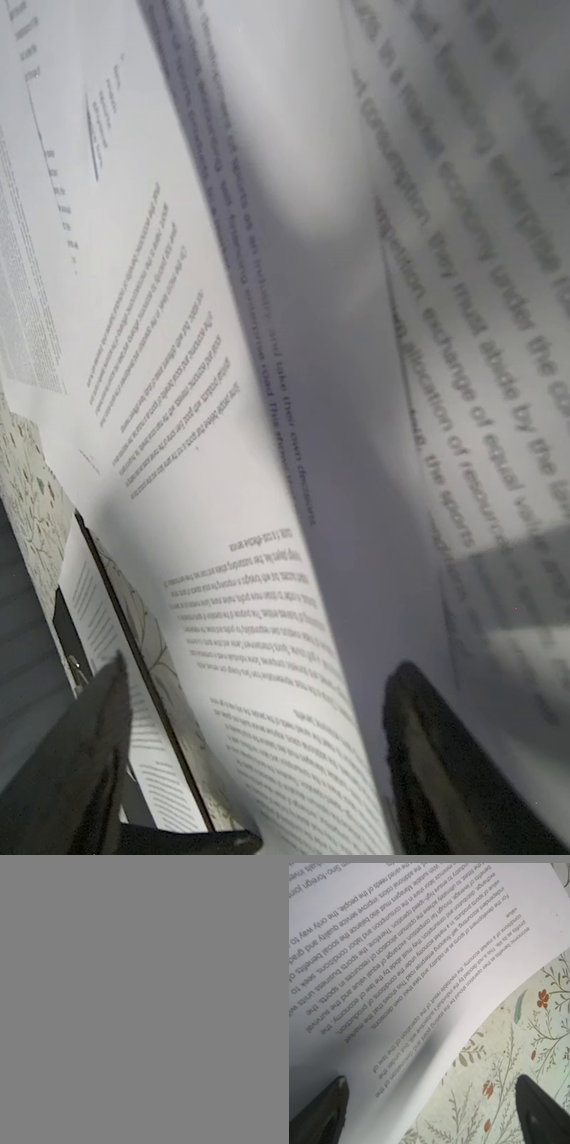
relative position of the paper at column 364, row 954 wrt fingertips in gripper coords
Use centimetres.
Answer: left by 3.5 cm; up by 5.1 cm; forward by 3.9 cm
